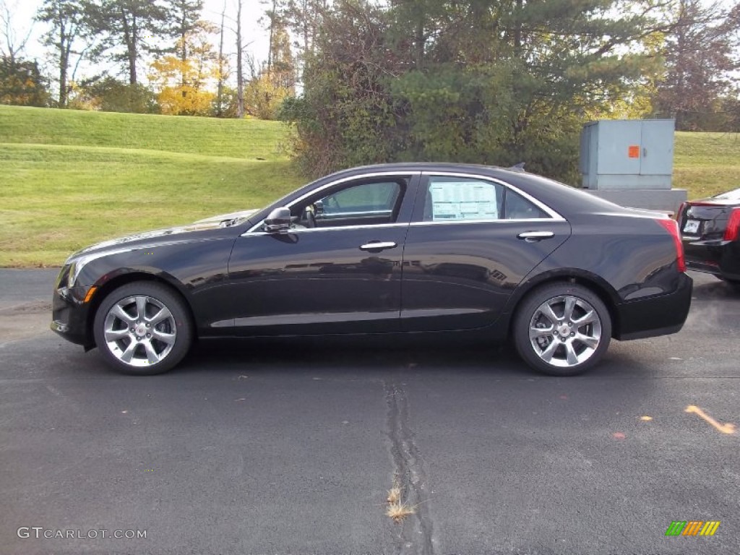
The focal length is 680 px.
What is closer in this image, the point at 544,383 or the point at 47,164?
the point at 544,383

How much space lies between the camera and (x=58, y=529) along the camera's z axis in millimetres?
3094

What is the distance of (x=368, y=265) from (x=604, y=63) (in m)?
10.2

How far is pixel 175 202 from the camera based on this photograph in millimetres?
18219

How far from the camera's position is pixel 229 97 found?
5350 centimetres

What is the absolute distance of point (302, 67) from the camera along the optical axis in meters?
15.9

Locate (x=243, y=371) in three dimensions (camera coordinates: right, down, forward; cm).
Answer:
(-100, 75, 539)

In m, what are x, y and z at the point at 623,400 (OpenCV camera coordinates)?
(1.74, 0.85, 4.67)

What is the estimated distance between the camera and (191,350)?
5.93 m

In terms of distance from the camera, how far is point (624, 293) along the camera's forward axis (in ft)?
16.7

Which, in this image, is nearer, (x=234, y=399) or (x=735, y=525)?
(x=735, y=525)

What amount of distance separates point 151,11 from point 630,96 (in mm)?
48603

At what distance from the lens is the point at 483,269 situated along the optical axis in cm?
509

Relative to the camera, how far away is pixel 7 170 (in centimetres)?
2247

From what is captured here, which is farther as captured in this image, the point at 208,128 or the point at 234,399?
the point at 208,128

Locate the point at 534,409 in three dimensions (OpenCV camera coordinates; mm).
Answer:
(1094, 878, 4523)

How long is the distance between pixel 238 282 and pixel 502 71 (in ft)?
31.8

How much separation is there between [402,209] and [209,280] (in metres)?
1.56

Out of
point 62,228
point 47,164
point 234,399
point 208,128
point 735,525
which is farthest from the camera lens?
point 208,128

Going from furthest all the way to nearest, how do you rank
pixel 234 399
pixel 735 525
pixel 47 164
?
1. pixel 47 164
2. pixel 234 399
3. pixel 735 525

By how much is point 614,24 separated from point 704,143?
1473 centimetres

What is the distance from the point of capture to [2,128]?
1271 inches

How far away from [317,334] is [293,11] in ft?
44.8
